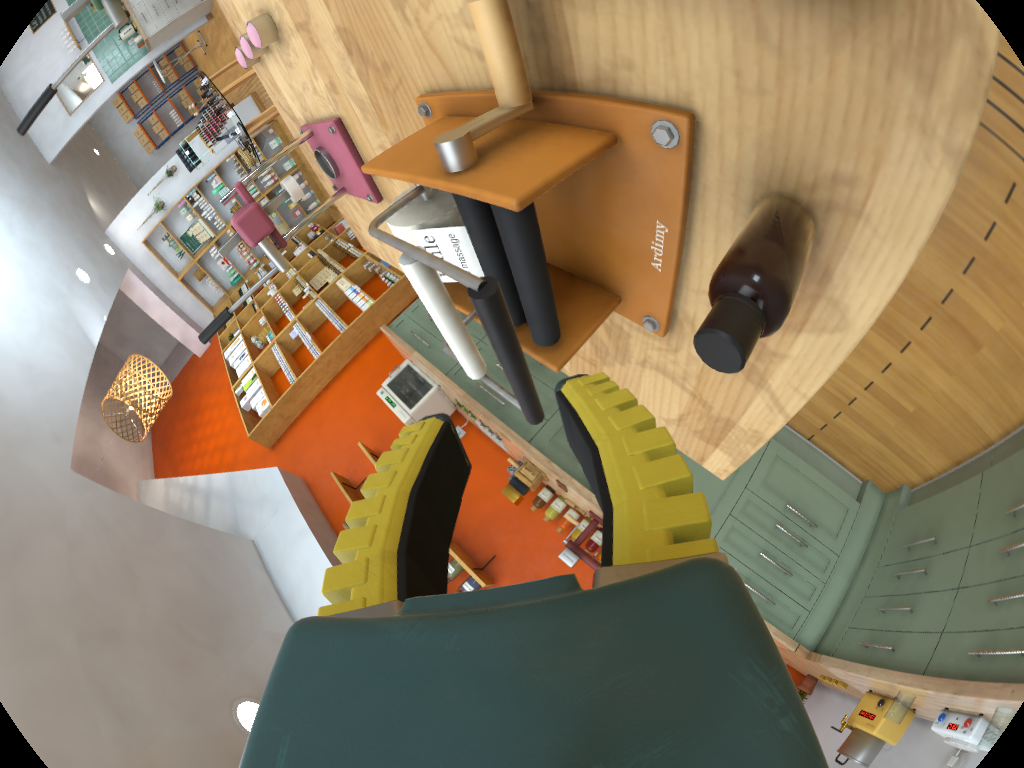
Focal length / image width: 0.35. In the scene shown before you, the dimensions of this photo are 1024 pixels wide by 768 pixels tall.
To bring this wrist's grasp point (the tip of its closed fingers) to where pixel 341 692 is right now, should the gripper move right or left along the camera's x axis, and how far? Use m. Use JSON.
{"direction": "left", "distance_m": 0.024}

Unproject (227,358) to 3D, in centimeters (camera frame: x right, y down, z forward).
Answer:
(-324.0, -29.0, 324.6)

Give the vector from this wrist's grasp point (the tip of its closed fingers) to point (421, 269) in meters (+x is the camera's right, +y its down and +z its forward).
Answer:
(-0.048, -0.080, 0.043)

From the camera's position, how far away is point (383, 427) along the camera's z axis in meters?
2.605

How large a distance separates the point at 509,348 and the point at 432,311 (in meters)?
0.063

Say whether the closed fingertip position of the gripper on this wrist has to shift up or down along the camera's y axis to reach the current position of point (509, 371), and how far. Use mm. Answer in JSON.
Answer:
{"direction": "up", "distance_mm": 26}

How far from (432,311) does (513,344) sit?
0.212 ft

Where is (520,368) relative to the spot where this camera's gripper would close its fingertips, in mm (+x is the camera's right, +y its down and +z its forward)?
(5, -27, 54)

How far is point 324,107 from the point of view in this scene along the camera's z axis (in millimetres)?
396

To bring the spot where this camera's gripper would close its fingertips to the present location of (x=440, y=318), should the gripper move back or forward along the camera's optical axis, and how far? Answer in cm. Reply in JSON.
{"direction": "forward", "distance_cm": 7.7}

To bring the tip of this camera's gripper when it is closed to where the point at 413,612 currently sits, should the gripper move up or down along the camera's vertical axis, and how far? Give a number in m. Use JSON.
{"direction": "down", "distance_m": 0.020}

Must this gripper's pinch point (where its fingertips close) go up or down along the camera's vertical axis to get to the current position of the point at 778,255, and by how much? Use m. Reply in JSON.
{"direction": "up", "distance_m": 0.074}

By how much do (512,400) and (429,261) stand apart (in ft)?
0.428

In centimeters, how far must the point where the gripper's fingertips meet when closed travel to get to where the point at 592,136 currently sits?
17.7

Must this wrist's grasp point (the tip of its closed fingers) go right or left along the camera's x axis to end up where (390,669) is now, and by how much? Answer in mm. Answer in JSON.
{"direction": "left", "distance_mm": 17}

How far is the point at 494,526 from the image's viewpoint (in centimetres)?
207.4

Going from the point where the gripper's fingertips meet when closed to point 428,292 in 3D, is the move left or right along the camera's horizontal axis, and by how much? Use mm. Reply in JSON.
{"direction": "left", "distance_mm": 46}

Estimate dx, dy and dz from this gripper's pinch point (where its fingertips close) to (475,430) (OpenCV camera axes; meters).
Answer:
(-0.245, 0.294, 2.286)

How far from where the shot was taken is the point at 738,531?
1250 mm

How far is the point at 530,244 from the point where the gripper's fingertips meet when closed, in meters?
0.119
